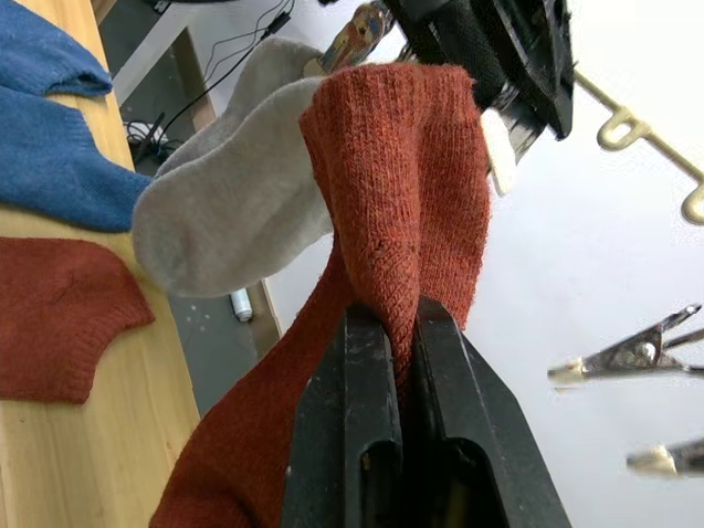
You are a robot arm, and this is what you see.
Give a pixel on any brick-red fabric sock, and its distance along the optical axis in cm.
(x=401, y=176), 8.7 cm
